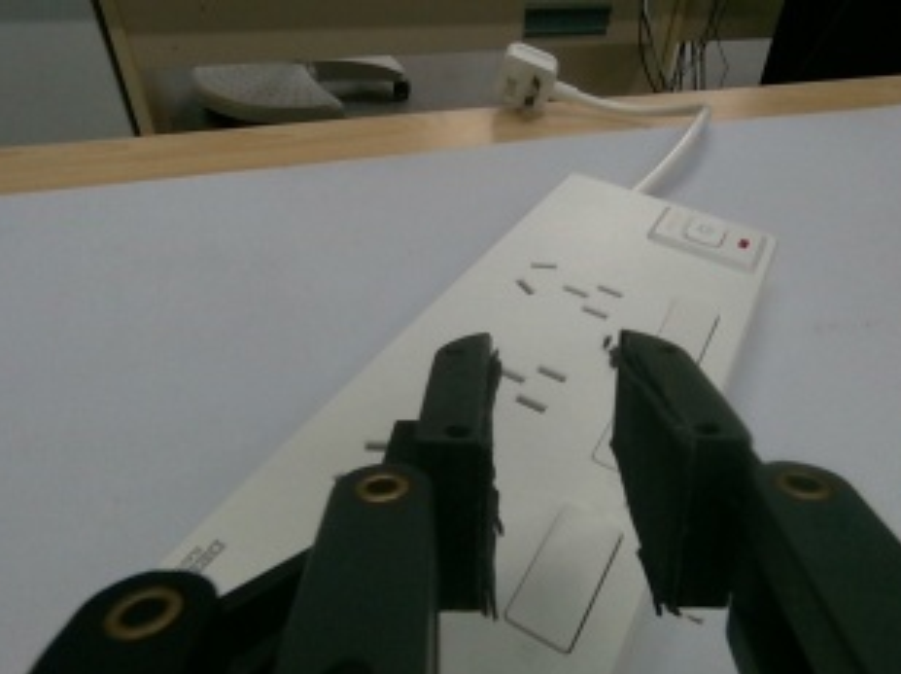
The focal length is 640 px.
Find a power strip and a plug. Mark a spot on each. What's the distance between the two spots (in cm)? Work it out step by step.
Power strip: pixel (616, 261), depth ~ 21.2 cm
Plug: pixel (526, 77), depth ~ 39.4 cm
Gap across the image ~ 14.2 cm
Depth gap = 39.4 - 21.2 = 18.2 cm
Straight-line distance = sqrt(gap across the image**2 + depth gap**2) = sqrt(14.2**2 + 18.2**2) = 23.1 cm
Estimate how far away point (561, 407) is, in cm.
16.1
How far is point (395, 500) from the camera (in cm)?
6.8
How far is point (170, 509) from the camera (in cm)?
15.9
